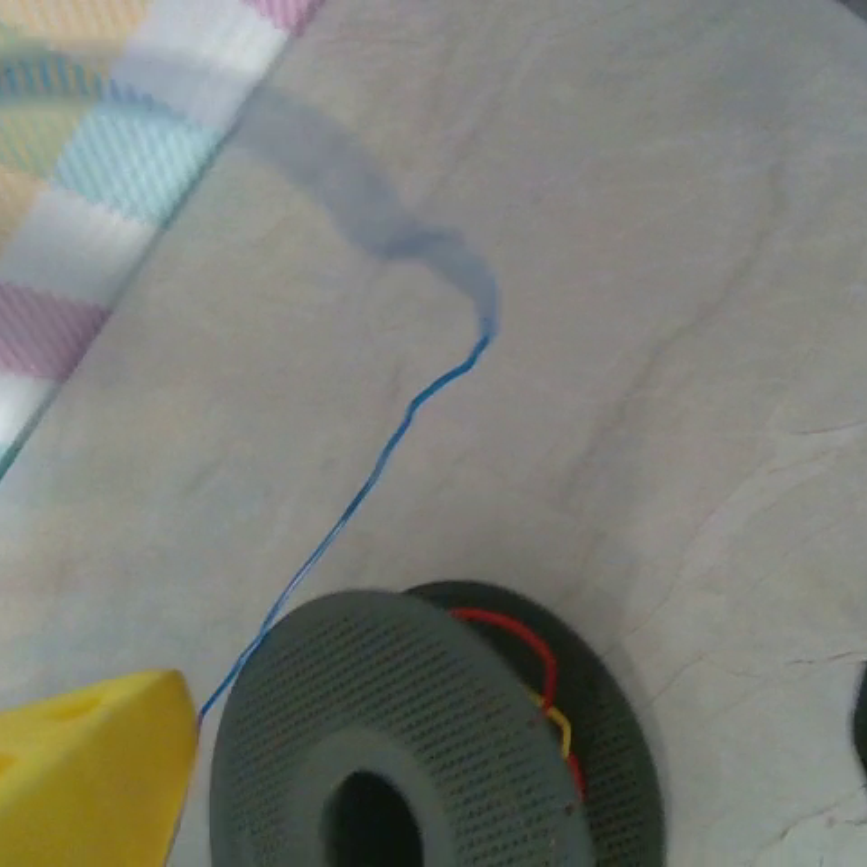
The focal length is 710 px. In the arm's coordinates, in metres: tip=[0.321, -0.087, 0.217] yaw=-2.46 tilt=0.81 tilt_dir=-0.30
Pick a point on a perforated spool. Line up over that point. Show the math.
Perforated spool: at (365, 681)
Going straight down, the gripper lands at: (795, 612)
Offset right in the picture ≈ -0.157 m
Offset up in the picture ≈ -0.027 m
Picture right, in the arm's axes = (cos(yaw), sin(yaw)) = (cos(-2.46), sin(-2.46)) = (-0.777, -0.630)
Picture up, in the arm's axes = (-sin(yaw), cos(yaw)) = (0.630, -0.777)
Move = offset right × picture right + offset up × picture up = -0.157 × (-0.777, -0.630) + (-0.027) × (0.630, -0.777) = (0.105, 0.120) m
Goal = tip + move = (0.321, -0.087) + (0.105, 0.120) = (0.426, 0.033) m
Length of the move = √(0.105² + 0.120²) = 0.159 m
Lined up to begin with (within 0.02 m)? 0.159 ≥ 0.02, so no
